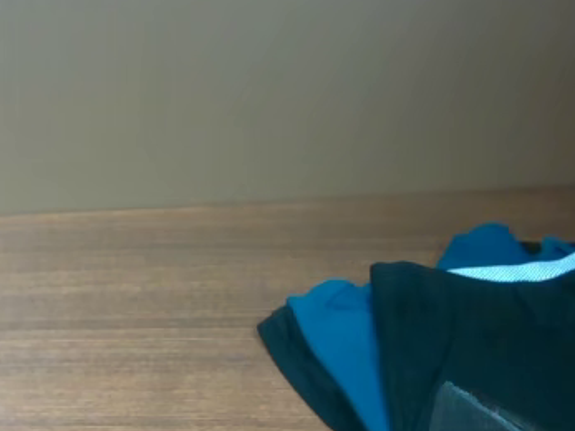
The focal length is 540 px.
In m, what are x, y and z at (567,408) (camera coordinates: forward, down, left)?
(0.332, 0.107, -0.153)

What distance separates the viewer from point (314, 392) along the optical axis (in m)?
0.36

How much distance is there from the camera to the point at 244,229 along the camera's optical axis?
1.866ft

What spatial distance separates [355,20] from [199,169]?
0.22 meters

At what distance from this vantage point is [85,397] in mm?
343

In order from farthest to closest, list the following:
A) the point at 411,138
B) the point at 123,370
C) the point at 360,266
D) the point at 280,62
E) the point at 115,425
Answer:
1. the point at 411,138
2. the point at 280,62
3. the point at 360,266
4. the point at 123,370
5. the point at 115,425

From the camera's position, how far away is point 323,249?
535mm

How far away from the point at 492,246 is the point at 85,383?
0.35 m

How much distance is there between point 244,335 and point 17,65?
1.191 ft

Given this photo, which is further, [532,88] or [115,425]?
[532,88]

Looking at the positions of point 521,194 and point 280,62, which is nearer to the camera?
point 280,62

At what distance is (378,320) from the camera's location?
395mm

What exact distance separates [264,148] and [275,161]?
0.02m

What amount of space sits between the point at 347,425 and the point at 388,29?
390mm

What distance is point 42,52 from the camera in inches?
20.20

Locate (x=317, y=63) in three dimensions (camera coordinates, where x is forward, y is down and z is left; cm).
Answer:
(56.5, -15.5, -2.9)

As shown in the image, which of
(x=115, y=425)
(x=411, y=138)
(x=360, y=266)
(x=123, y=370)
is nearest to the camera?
(x=115, y=425)

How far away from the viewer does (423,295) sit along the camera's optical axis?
1.374ft

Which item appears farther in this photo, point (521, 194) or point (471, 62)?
point (521, 194)

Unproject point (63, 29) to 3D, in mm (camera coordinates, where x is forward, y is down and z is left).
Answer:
(506, -188, 223)

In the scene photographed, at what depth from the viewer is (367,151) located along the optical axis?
0.62 meters

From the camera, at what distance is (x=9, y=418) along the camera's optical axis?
1.057 ft

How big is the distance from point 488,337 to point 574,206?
0.31 m
